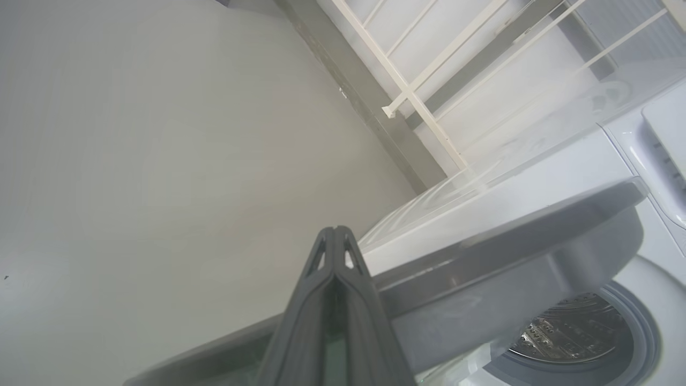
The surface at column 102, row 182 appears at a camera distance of 43 centimetres.
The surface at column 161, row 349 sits 41 centimetres from the camera.
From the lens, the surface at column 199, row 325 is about 45 centimetres away.
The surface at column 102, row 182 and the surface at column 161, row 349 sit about 29 centimetres from each other.
